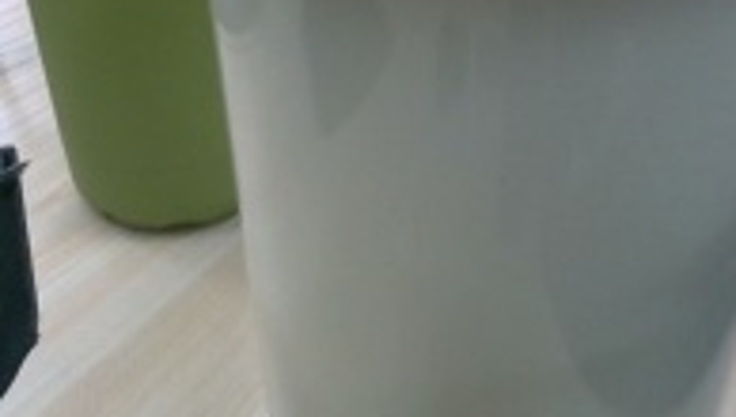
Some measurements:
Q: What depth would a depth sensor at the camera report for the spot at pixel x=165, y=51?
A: 0.22 m.
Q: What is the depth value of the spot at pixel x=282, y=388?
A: 0.13 m.
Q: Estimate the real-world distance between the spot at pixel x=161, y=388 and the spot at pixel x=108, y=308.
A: 0.04 m.
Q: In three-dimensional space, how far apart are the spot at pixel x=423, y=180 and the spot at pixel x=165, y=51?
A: 0.15 m.
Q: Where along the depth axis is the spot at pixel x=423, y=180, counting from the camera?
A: 0.09 m.
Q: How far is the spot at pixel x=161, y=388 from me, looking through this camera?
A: 0.21 m.
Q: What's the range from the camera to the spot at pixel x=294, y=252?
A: 0.11 m.
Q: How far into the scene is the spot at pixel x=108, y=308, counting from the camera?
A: 0.23 m.
